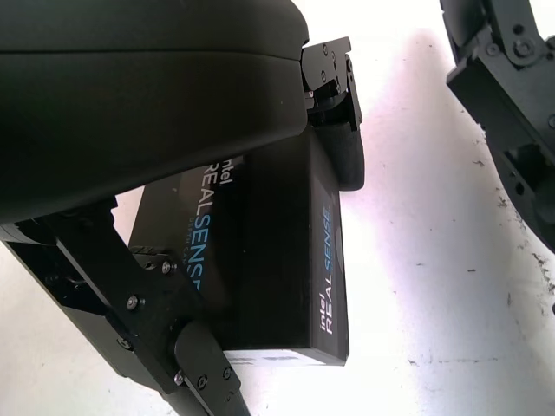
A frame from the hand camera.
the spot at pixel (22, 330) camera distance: 8 inches
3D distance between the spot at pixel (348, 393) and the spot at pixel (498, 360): 3 inches
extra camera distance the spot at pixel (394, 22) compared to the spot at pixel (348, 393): 5 inches
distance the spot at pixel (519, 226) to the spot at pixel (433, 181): 2 inches
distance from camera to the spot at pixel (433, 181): 9 inches
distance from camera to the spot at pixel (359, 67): 11 inches
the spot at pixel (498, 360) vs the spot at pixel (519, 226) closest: the spot at pixel (498, 360)
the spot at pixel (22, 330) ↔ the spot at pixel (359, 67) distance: 12 inches
